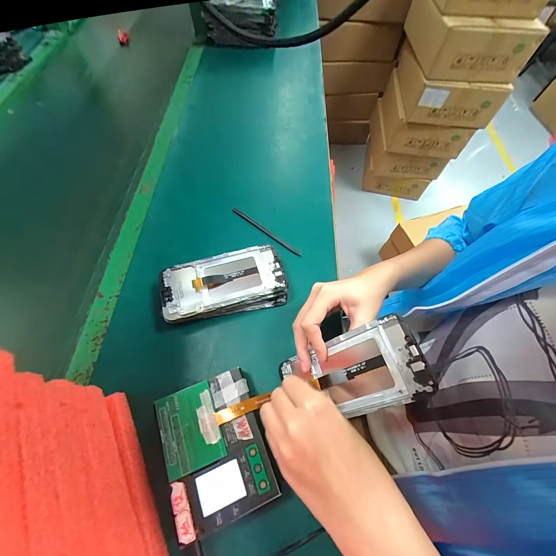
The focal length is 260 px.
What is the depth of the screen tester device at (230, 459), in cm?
26.4
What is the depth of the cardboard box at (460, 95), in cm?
103.8
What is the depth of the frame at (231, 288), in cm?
34.5
